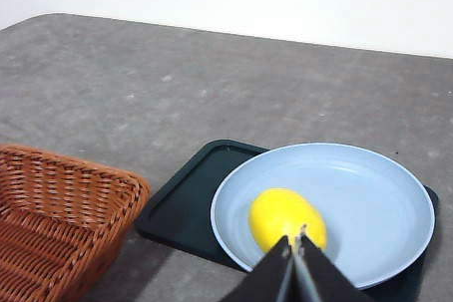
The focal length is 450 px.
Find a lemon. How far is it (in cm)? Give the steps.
Location: (280, 211)
Endpoints: (248, 220), (320, 217)
Apparent size = √((320 − 248)² + (220 − 217)²) = 72 px
True size ≈ 5.9 cm
Distance = focal length × true size ÷ apparent size = 450 × 5.9 ÷ 72 = 36.9 cm
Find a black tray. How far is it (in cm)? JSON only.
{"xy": [174, 218], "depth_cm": 43.7}
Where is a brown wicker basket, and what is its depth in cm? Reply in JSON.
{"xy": [50, 215], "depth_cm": 43.6}
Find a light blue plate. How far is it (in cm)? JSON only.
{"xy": [373, 206], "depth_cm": 43.3}
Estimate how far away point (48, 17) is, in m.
0.95
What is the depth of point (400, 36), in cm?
74.0
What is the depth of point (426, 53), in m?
0.74
